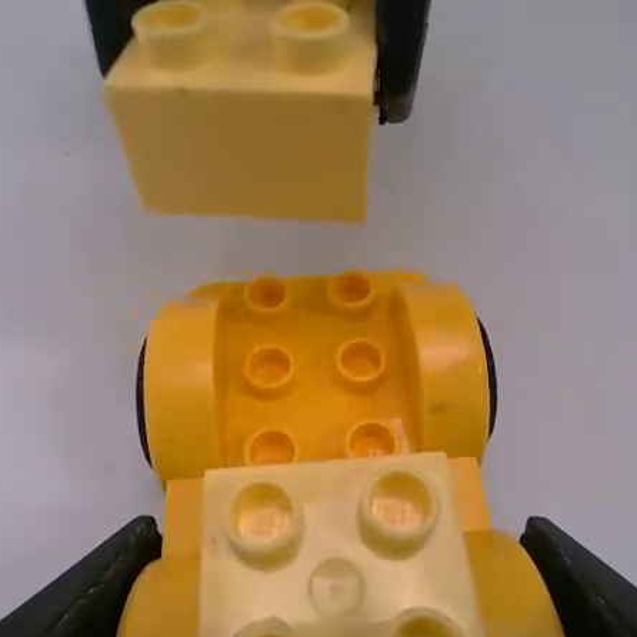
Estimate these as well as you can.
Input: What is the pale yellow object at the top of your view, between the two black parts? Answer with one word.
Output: Block
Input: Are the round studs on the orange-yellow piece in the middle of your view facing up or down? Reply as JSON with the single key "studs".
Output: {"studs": "up"}
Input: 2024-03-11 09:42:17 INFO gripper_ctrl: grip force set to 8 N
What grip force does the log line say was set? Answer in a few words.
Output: 8 N
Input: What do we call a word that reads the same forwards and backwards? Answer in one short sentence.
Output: A word that reads the same both ways is called a palindrome.
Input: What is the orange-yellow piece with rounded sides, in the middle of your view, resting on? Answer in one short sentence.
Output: It is resting on a plain pale grey surface.
